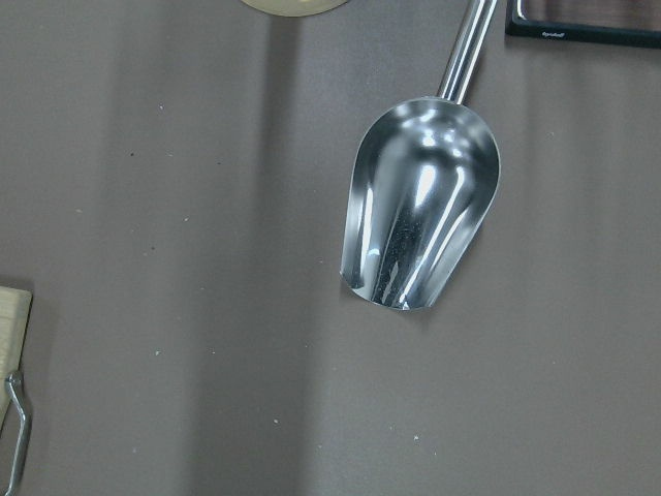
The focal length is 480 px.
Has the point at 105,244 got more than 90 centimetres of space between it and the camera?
No

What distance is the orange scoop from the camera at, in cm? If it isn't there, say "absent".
absent

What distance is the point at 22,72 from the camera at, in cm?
38.7 centimetres

